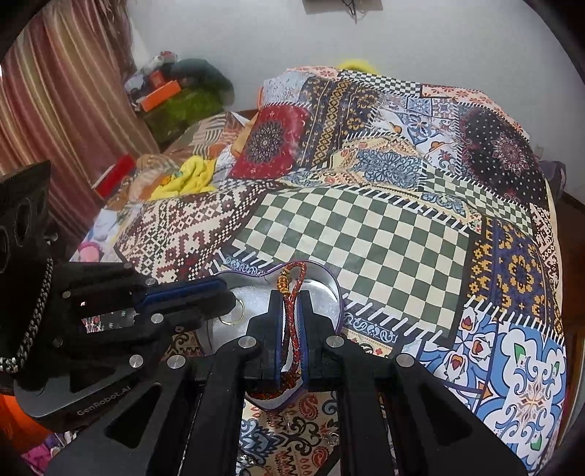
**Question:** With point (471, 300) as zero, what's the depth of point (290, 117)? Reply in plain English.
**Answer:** The camera's distance to point (290, 117) is greater than its distance to point (471, 300) by 32.3 centimeters.

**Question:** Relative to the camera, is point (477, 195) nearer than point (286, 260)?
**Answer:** No

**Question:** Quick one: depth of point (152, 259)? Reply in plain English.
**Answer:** Relative to the camera, point (152, 259) sits at a depth of 23.7 centimeters.

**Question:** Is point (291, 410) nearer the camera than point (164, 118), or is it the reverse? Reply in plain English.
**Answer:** Of point (291, 410) and point (164, 118), the camera is closer to point (291, 410).

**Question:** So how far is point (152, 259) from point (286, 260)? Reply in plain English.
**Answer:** The straight-line distance between point (152, 259) and point (286, 260) is 16.5 centimeters.

